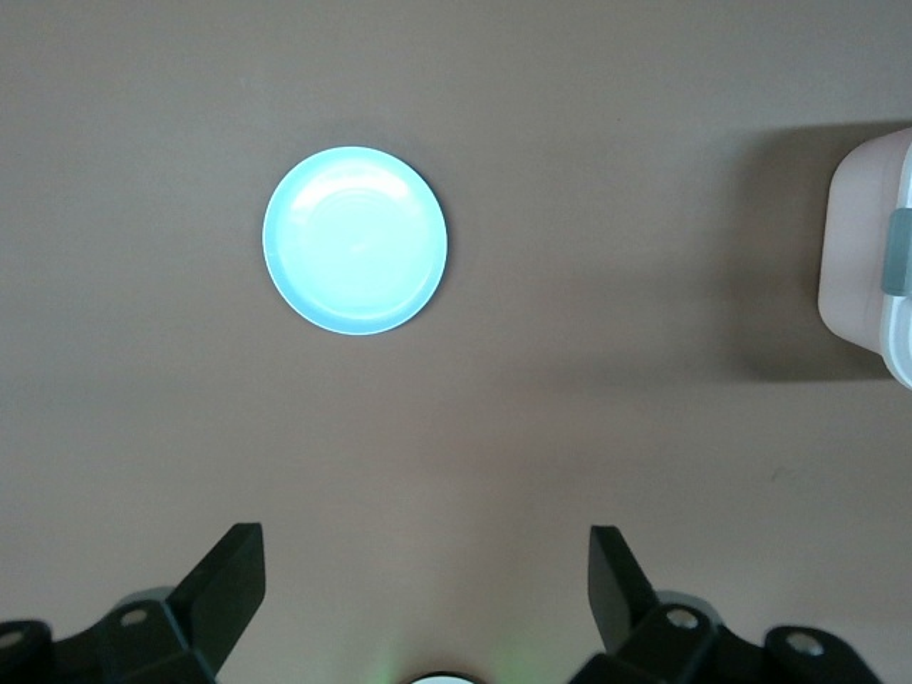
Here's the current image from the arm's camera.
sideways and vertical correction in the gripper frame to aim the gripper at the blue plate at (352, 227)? Shift 10 cm to the left and 15 cm up.
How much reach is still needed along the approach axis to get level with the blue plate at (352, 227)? About 41 cm.
